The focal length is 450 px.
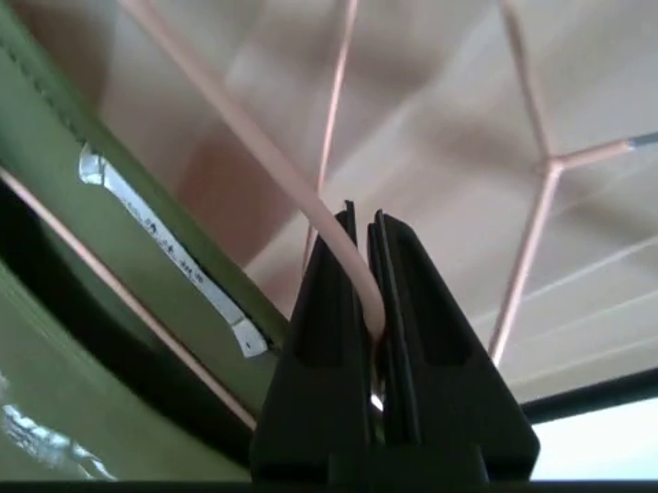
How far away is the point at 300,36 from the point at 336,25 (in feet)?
0.091

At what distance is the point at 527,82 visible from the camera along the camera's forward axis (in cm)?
34.6

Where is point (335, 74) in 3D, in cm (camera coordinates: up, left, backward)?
(13.4, -0.5, -34.7)

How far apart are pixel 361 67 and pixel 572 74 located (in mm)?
163

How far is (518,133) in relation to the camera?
390 mm

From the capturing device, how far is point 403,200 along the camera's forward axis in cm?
47.0

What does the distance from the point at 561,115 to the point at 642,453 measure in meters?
0.964

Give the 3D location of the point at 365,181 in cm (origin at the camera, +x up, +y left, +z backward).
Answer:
(6.5, -3.7, -44.7)

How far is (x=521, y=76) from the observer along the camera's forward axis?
0.341 m

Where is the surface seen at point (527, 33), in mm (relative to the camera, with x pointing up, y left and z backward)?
(152, -141, -313)

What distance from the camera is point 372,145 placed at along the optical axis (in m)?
0.409

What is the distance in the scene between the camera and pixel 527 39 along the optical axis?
0.316 metres

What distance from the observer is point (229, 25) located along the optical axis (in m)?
0.319

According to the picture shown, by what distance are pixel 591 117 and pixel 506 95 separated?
0.267ft

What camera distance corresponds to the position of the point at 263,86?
0.364 metres

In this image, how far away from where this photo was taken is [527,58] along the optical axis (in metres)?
0.328
